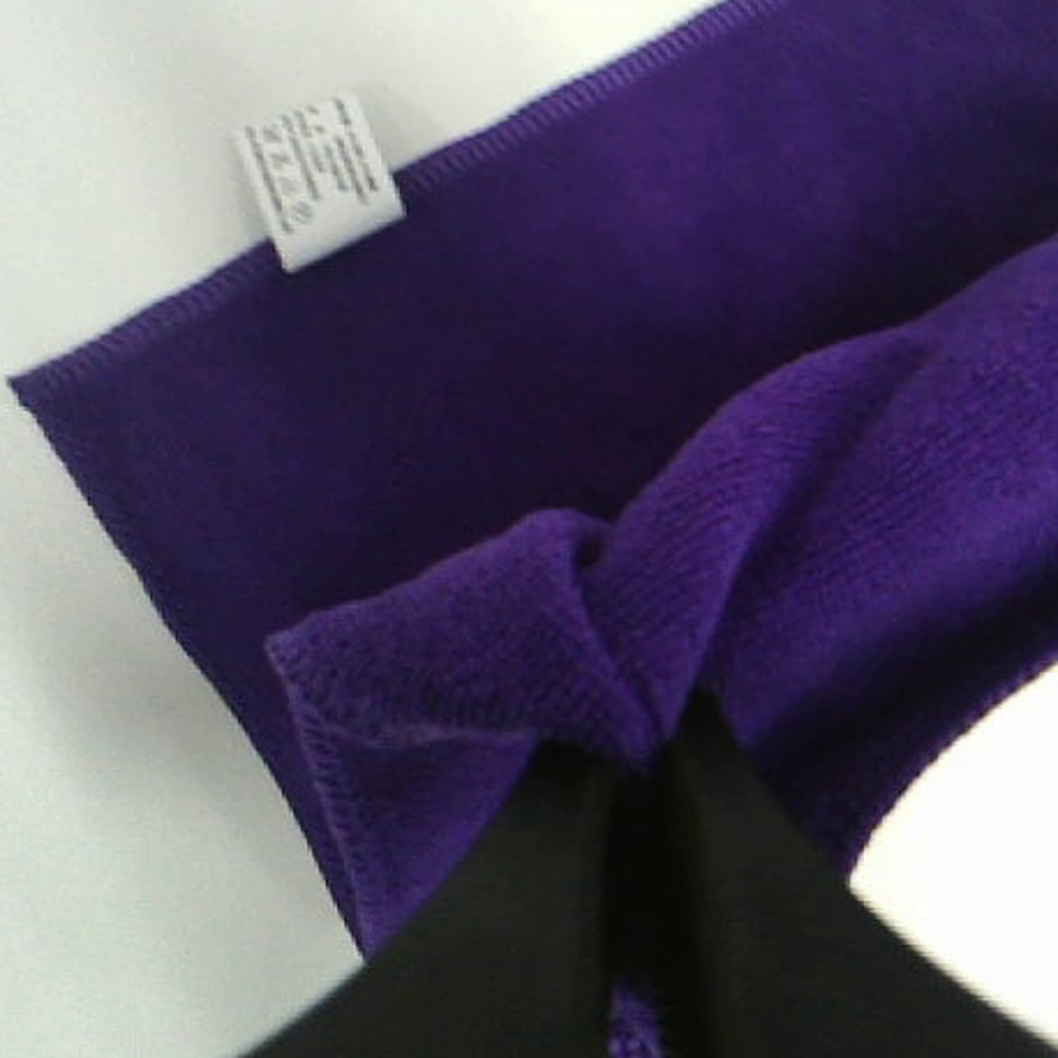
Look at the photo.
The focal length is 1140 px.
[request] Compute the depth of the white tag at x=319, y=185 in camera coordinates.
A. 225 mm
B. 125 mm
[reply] A
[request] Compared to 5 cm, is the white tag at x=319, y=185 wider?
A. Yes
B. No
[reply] B
